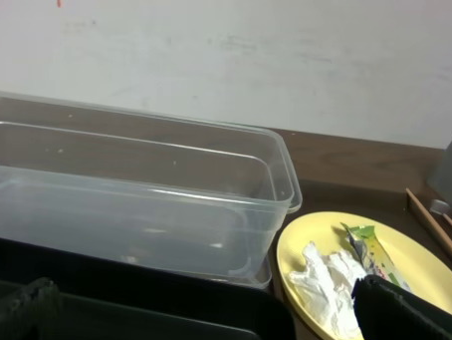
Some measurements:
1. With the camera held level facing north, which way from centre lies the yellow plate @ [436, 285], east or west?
east
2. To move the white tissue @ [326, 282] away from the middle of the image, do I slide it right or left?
right
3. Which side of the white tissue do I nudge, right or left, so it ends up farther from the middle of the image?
left
